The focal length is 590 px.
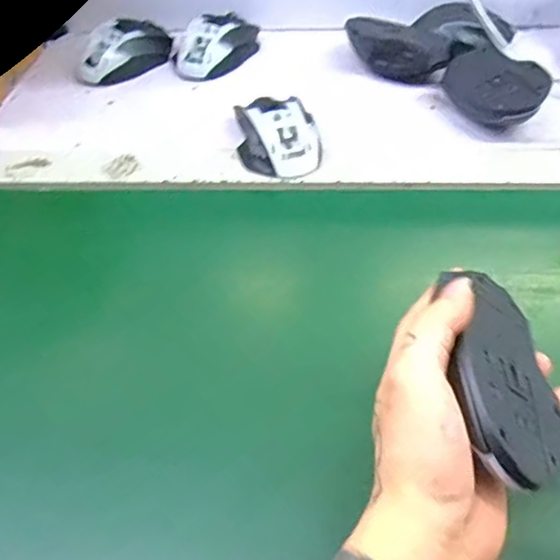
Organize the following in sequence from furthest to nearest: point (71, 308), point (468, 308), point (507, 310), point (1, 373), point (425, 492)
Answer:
point (71, 308) → point (1, 373) → point (507, 310) → point (468, 308) → point (425, 492)

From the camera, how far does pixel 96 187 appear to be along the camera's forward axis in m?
0.530

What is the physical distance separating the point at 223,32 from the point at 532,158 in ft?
1.159

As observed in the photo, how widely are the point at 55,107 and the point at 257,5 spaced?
275 mm

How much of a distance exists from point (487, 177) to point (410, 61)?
155 mm

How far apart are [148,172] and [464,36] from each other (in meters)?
0.373

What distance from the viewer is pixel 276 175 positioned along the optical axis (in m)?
0.518

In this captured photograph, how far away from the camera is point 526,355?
30.7 centimetres

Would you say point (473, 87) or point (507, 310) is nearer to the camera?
point (507, 310)

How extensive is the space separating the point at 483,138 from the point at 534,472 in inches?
14.80

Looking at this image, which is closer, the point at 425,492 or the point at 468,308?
the point at 425,492

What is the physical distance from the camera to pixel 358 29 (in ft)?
2.006

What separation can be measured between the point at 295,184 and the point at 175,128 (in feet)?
0.499

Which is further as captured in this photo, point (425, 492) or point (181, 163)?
point (181, 163)

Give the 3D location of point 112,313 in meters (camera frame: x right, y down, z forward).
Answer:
(-0.156, 0.031, 0.550)

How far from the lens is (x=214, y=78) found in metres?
0.643

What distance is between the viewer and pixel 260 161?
20.58 inches

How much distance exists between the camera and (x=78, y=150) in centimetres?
56.8

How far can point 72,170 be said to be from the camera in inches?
21.37

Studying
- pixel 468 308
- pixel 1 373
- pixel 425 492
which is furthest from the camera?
pixel 1 373

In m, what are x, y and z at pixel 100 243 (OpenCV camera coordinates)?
(-0.167, -0.034, 0.548)

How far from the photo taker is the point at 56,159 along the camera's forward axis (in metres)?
0.556

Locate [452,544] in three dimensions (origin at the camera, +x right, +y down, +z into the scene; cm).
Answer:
(7.0, 10.7, 24.1)
